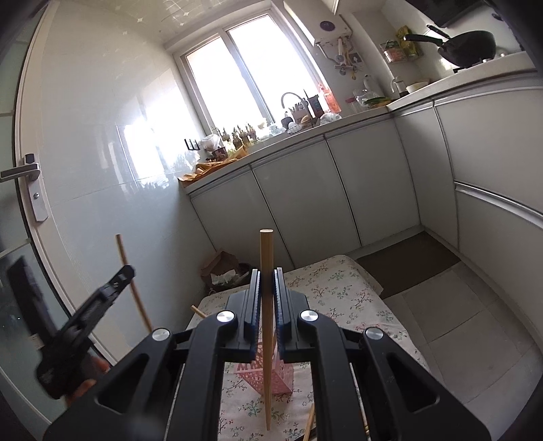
- Work out how far the pink basket at 282,380 is from the camera's viewpoint.
- 0.284 m
- Say the depth of the floral cloth at 339,288.
- 0.527 m
- Compare the depth of pixel 301,188 and pixel 222,348; which is closer to the camera?
- pixel 222,348
